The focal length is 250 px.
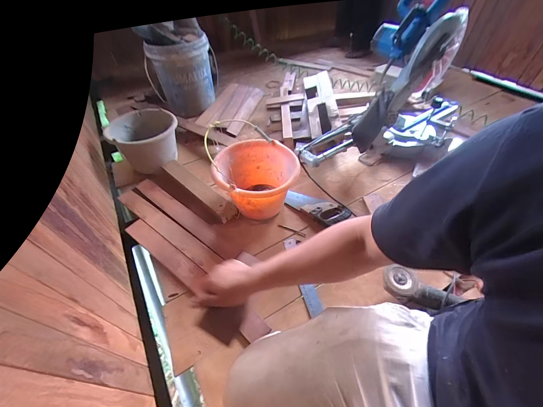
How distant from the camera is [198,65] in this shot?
1.29m

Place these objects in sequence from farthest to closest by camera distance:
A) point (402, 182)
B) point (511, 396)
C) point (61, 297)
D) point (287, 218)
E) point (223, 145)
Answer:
point (223, 145)
point (402, 182)
point (287, 218)
point (61, 297)
point (511, 396)

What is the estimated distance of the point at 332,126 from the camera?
1147 millimetres

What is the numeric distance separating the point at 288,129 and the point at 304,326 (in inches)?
35.88

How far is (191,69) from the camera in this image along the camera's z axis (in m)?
1.26

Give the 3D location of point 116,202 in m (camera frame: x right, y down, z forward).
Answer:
(-0.615, -0.006, 0.996)

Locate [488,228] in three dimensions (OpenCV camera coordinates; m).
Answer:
(0.162, 0.019, 0.187)

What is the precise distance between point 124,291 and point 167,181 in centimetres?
48.4

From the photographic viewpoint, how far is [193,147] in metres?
1.24

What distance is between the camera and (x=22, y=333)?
0.31 metres

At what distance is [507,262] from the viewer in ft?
0.57

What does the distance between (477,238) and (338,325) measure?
26.4 centimetres

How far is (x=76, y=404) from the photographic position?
338mm

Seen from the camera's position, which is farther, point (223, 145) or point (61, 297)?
point (223, 145)

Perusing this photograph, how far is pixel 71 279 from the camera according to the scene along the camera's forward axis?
46.3cm

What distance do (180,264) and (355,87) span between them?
1.49 metres

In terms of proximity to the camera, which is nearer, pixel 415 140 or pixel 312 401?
pixel 312 401

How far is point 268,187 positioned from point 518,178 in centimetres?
87.8

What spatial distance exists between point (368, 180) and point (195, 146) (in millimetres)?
835

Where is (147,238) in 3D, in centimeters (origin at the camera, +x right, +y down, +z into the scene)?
(-43.2, 12.2, 87.1)

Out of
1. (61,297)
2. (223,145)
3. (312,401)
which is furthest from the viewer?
(223,145)

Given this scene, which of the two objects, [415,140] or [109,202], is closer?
[109,202]

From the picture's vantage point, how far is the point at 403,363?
33.6 centimetres
